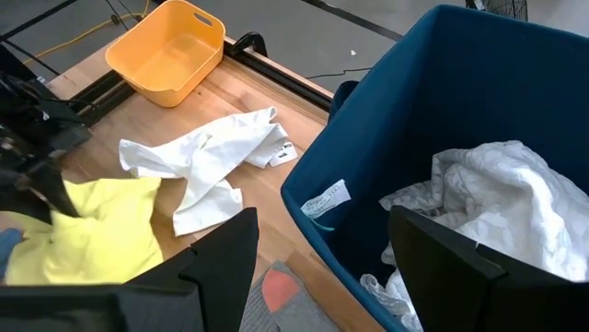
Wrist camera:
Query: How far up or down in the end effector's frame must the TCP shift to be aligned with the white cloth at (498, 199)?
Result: 8.5cm down
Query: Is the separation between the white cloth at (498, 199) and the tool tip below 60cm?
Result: Yes
